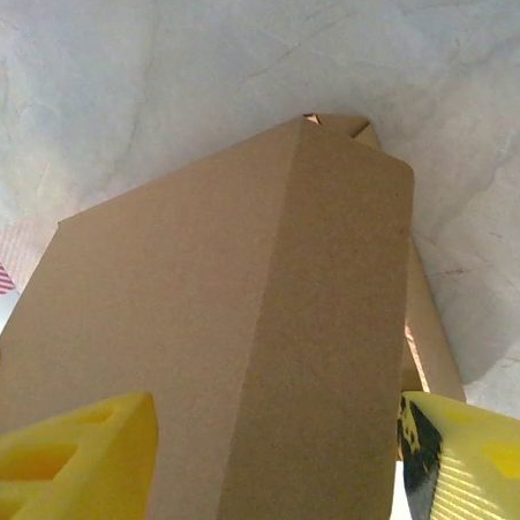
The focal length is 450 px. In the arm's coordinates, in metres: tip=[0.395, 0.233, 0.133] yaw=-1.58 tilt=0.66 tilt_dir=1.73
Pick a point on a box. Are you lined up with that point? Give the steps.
Box: pixel (253, 336)
Where the gripper would land if lowered vertically: (335, 349)
Offset right in the picture ≈ -0.017 m
Offset up in the picture ≈ 0.002 m
Picture right, in the arm's axes = (cos(yaw), sin(yaw)) = (cos(-1.58), sin(-1.58)) = (-0.009, -1.000)
Picture up, in the arm's axes = (-sin(yaw), cos(yaw)) = (1.000, -0.009)
Move = offset right × picture right + offset up × picture up = -0.017 × (-0.009, -1.000) + 0.002 × (1.000, -0.009) = (0.002, 0.017) m
Target = tip + move = (0.395, 0.233) + (0.002, 0.017) = (0.397, 0.250) m
Length of the move = √(0.002² + 0.017²) = 0.017 m
Lined up (within 0.02 m)? 0.017 < 0.02, so yes
